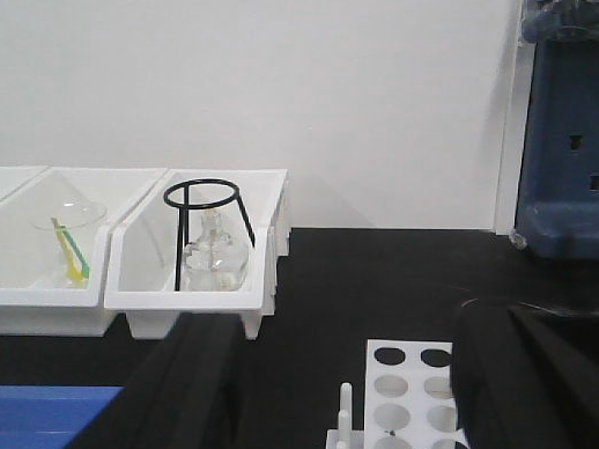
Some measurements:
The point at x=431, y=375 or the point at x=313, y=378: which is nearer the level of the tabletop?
the point at x=313, y=378
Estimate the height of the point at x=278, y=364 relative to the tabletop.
about 0.0 centimetres
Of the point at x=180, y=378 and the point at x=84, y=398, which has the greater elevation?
the point at x=180, y=378
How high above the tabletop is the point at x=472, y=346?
about 31.0 centimetres
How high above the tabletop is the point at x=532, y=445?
about 31.2 centimetres
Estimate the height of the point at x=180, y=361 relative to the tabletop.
about 31.2 centimetres
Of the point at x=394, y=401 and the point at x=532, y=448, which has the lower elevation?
the point at x=394, y=401
